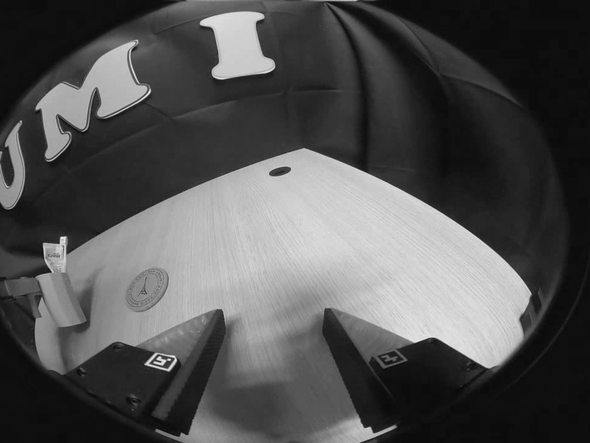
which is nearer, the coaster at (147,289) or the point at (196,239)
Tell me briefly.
It looks like the coaster at (147,289) is nearer.
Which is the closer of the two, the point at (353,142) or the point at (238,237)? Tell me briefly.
Pretty sure it's the point at (238,237).
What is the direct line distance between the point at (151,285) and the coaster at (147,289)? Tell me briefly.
About 0.4 in, straight-line.
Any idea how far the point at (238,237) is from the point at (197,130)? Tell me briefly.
They're about 13.7 in apart.
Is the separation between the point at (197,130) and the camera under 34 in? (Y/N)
Y
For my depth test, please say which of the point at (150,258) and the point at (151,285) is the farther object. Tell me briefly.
The point at (150,258), by depth.
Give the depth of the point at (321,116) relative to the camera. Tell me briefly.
About 19.5 in from the camera.
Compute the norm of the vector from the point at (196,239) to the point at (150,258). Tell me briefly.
3.9 in or so.
